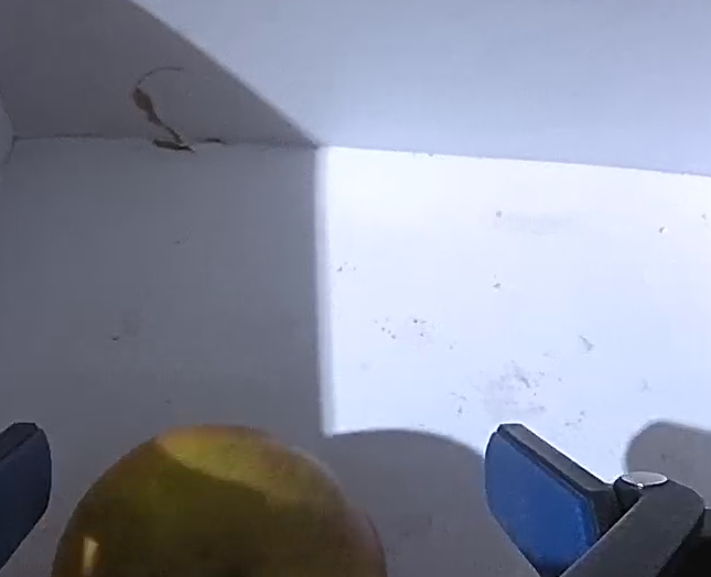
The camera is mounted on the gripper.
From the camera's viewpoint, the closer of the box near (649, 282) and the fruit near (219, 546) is the fruit.
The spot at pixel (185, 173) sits 262mm from the camera.
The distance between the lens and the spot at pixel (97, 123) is 259mm.
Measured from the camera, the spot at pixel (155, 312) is 237mm away.
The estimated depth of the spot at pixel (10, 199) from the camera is 248mm.
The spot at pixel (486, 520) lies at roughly 218mm from the camera.
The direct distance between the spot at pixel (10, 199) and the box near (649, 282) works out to 213mm.
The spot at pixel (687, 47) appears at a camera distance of 235mm.
